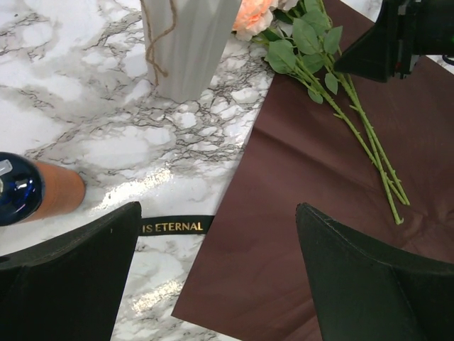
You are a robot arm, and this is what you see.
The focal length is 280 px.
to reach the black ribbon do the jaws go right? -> no
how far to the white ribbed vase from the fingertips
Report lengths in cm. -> about 15.6cm
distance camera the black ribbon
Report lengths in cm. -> about 35.8cm
